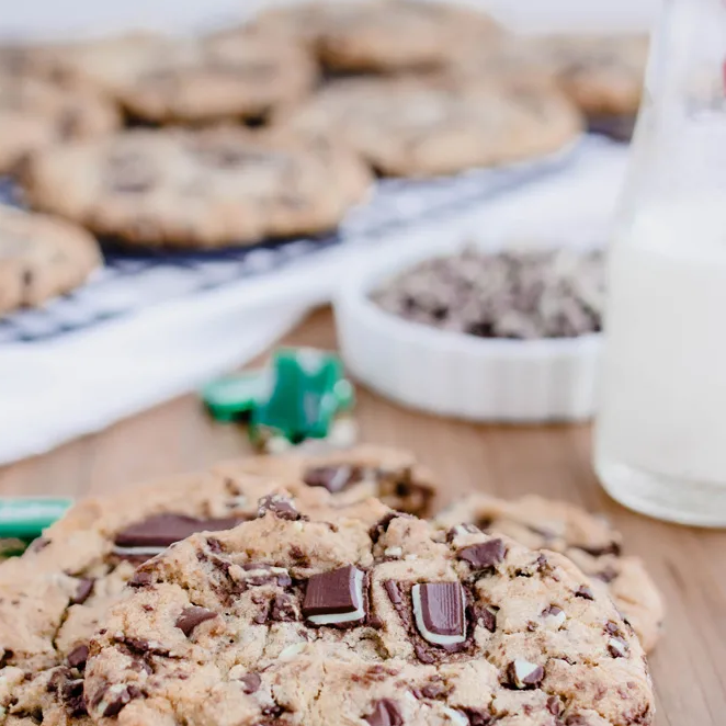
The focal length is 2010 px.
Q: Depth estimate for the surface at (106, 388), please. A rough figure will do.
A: 568 millimetres
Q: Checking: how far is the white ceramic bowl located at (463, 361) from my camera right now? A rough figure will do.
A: 558 millimetres
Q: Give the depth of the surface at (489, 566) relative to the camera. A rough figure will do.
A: 430 millimetres
